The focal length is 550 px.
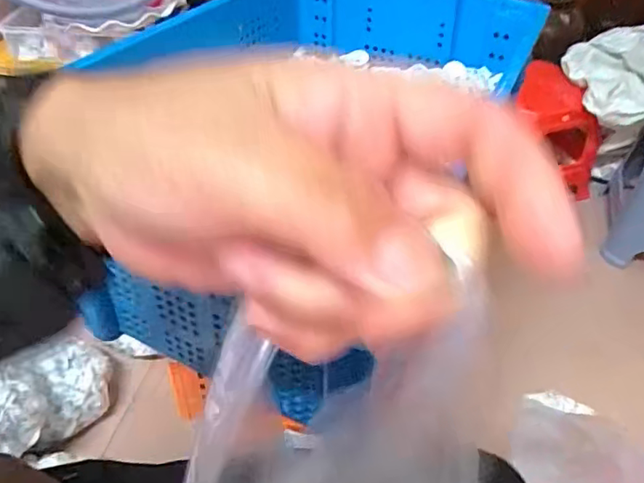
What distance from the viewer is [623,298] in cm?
122.7

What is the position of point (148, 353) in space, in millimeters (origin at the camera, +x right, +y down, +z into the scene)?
(-291, 186, 948)

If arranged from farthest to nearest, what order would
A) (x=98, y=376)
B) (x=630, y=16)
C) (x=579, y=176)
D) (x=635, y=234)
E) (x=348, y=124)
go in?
(x=630, y=16)
(x=579, y=176)
(x=635, y=234)
(x=98, y=376)
(x=348, y=124)

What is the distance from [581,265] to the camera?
1271 millimetres

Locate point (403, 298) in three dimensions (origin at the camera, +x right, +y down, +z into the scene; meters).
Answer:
(0.018, 0.013, 0.123)

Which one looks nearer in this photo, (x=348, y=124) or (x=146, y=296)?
(x=348, y=124)

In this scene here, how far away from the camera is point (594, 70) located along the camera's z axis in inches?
47.79

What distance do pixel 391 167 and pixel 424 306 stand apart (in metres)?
0.036

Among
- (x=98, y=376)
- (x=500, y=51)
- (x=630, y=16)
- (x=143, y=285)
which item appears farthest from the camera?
(x=630, y=16)

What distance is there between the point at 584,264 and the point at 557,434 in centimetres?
50.6

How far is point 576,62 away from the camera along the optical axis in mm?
1248

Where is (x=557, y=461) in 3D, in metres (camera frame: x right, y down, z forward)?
(0.356, 0.329, 0.840)

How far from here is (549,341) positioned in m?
1.301

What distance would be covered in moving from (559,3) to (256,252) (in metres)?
1.574

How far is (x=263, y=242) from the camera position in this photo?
13.1 cm

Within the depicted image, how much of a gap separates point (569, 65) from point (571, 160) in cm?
22.9

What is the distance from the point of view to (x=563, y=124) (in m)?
1.208

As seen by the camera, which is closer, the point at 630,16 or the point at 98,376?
the point at 98,376

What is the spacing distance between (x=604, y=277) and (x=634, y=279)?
0.197 ft

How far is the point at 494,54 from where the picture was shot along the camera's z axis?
2.514 feet

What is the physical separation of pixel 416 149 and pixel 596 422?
3.154 ft

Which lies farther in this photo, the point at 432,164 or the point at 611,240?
the point at 611,240

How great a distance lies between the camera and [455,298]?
12.7 centimetres
